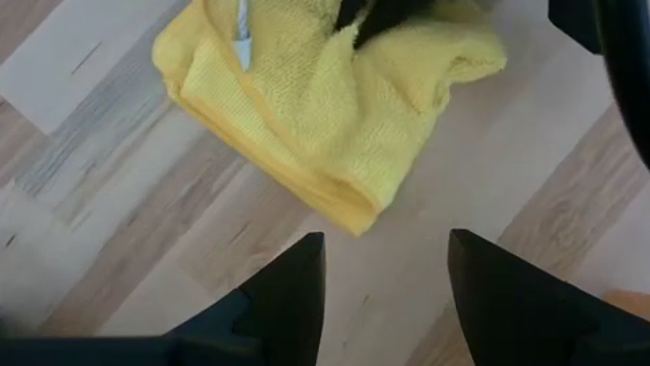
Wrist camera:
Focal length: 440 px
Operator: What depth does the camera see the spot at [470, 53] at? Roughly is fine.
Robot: 9 in.
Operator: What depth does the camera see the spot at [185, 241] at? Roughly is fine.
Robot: 9 in.
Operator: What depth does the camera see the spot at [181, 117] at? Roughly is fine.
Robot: 9 in.
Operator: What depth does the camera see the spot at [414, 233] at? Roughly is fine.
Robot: 10 in.
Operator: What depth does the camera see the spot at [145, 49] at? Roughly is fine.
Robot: 9 in.
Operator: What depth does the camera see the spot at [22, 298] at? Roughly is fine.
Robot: 9 in.
